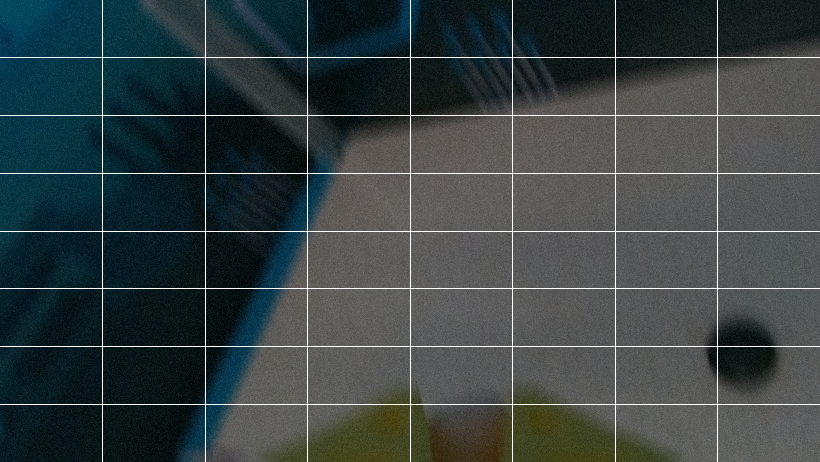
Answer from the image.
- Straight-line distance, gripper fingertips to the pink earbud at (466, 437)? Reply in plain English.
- Roughly 0.4 cm.
